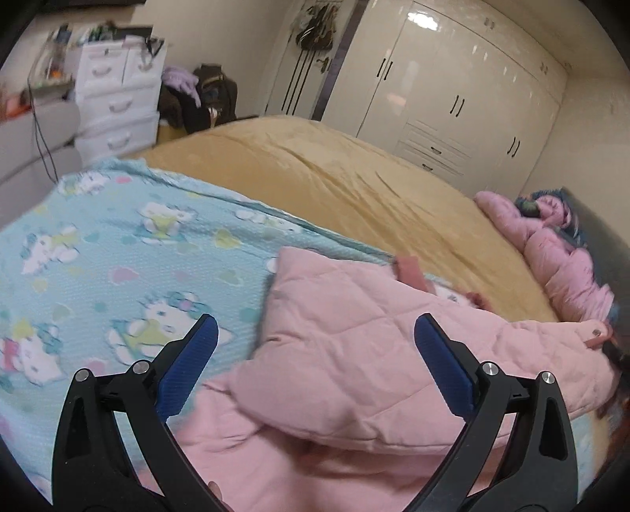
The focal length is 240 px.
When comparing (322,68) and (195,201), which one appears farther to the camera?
(322,68)

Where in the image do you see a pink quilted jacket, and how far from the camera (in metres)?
(354, 347), 0.176 metres

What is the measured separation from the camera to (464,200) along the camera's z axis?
125.3 centimetres

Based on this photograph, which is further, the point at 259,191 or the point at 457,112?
the point at 457,112

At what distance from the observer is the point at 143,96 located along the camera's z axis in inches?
31.97

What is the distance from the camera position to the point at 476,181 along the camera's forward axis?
6.923ft

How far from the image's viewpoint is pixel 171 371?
0.206 feet

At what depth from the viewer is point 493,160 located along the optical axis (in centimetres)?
192.0

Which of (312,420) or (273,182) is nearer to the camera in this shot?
(312,420)

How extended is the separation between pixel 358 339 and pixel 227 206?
0.291 m

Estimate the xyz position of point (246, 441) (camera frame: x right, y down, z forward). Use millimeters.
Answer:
(-48, 136, 128)

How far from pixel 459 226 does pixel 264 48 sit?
2.797 metres

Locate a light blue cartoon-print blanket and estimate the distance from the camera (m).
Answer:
(118, 256), 0.224 m

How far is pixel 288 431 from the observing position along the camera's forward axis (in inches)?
5.11

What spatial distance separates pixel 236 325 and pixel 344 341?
0.393 feet

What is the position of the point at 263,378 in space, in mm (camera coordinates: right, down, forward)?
(-36, 91, 154)

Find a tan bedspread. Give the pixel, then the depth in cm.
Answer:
(335,177), 65.3 cm

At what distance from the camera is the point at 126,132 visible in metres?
0.834

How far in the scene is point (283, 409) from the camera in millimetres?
137

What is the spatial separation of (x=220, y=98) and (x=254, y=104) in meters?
1.335
